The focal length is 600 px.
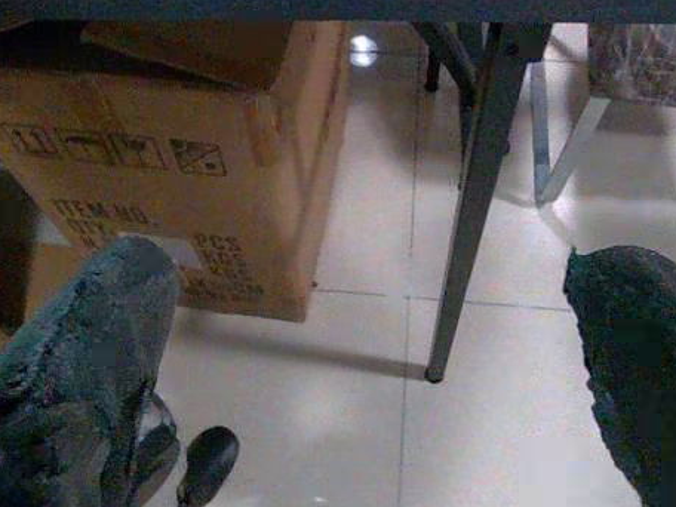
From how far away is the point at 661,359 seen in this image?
7.6 cm

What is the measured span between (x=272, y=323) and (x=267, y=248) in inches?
8.26

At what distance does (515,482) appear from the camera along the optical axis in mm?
804

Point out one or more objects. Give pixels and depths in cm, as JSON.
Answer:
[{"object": "cardboard box", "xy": [153, 151], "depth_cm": 59.1}]

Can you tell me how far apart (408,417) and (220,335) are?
299 millimetres

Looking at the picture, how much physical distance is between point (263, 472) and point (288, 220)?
362mm

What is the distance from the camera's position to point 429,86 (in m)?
1.066

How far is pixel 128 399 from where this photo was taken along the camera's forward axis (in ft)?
0.268

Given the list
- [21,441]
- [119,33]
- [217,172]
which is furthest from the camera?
[217,172]

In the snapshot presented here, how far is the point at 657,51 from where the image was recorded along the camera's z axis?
665mm

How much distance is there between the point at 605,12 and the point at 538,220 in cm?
73.3

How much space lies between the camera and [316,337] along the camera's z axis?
89.4 centimetres

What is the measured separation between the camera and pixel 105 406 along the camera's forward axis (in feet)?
0.244

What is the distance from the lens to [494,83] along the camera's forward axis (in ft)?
1.155

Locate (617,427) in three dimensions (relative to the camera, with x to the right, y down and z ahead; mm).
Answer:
(40, 25, 88)

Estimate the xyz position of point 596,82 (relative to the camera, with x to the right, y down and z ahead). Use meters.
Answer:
(0.318, -0.211, 0.727)

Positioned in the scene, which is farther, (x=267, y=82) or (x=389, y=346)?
(x=389, y=346)

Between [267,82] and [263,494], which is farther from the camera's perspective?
[263,494]
